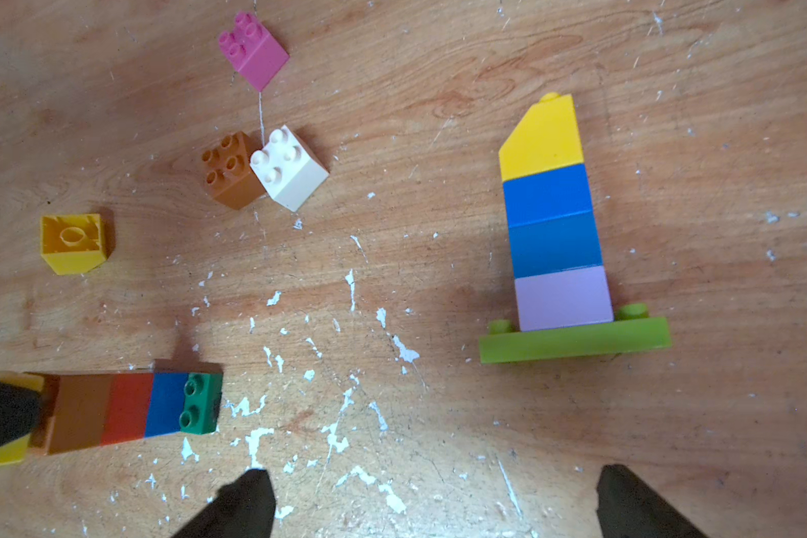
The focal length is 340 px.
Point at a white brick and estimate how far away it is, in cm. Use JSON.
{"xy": [289, 167], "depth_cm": 19.7}
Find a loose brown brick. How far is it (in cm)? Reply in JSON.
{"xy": [227, 171], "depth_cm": 20.7}
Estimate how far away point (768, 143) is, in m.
0.14
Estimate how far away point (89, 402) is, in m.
0.16
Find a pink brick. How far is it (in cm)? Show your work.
Location: (254, 50)
Endpoints: (233, 67), (270, 33)
Size in pixels = √((270 − 233)² + (67 − 33)²) = 50 px
True size ≈ 3.3 cm
Distance = focal length × true size ÷ size in pixels = 340 × 3.3 ÷ 50 = 22.4 cm
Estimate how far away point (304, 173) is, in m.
0.20
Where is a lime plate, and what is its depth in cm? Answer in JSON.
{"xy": [573, 345], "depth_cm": 12.3}
